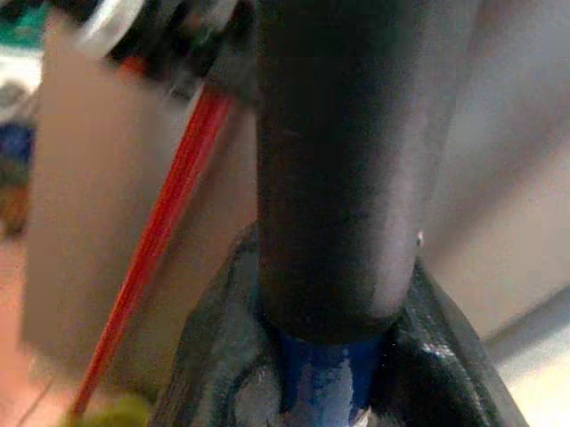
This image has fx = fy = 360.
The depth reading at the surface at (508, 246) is 13.7 inches.
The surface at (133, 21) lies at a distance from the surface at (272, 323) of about 6.3 inches.
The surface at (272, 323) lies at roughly 2.4 inches from the camera.
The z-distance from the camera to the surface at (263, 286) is 2.4 inches.
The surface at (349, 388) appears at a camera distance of 2.5 inches.
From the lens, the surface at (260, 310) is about 2.5 inches away.
